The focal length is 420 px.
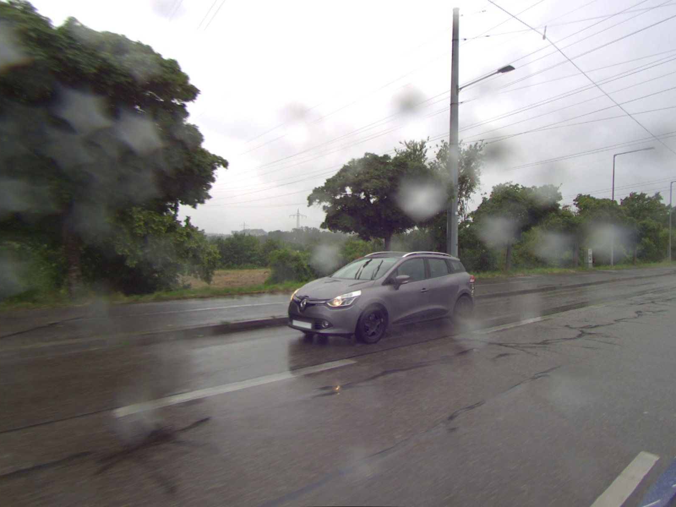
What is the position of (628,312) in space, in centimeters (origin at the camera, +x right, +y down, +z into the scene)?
(717, 139, 1010)

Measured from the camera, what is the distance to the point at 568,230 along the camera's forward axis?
26.8 metres

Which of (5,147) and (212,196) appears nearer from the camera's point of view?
(5,147)

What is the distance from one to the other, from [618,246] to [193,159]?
4056 centimetres

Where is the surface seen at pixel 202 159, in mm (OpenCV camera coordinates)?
(-3269, -2188, 10277)

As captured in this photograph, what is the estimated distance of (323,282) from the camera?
7.64 m

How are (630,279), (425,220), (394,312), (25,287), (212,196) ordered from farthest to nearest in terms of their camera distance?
(630,279) → (25,287) → (425,220) → (212,196) → (394,312)

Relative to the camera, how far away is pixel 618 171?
30.8m

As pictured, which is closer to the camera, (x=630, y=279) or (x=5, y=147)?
(x=5, y=147)

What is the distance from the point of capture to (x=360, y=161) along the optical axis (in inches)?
572

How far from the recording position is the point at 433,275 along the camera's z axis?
7.98 metres

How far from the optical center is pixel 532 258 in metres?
35.3

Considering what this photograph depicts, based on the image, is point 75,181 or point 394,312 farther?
point 75,181

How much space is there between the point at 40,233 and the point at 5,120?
9.44 ft

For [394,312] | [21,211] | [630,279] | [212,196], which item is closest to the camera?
[394,312]

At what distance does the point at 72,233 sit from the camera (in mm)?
9566

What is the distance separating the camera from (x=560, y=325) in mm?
8334

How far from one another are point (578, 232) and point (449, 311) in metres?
23.2

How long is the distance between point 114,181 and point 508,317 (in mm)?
9199

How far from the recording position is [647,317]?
360 inches

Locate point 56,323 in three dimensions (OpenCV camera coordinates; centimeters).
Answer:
(-479, 116, 736)

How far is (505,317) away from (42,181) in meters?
10.1

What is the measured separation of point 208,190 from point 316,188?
4.76m
